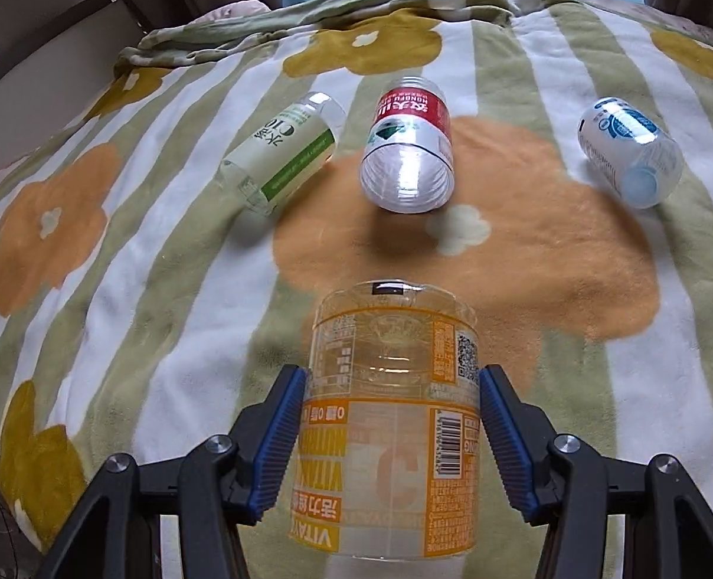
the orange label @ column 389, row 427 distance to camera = 87 millimetres
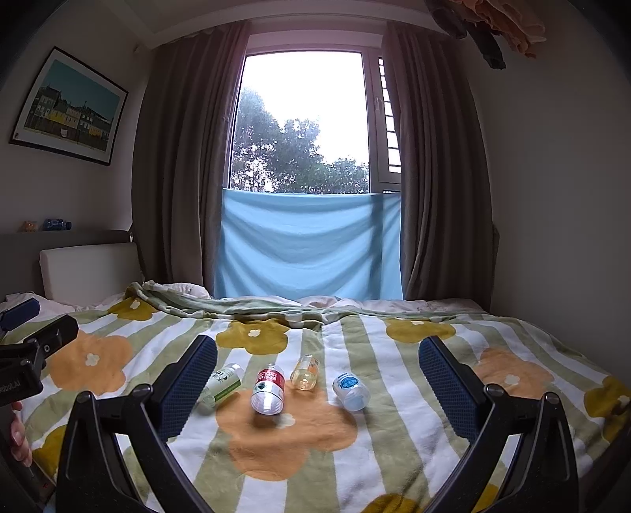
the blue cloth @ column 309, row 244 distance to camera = 1345 millimetres
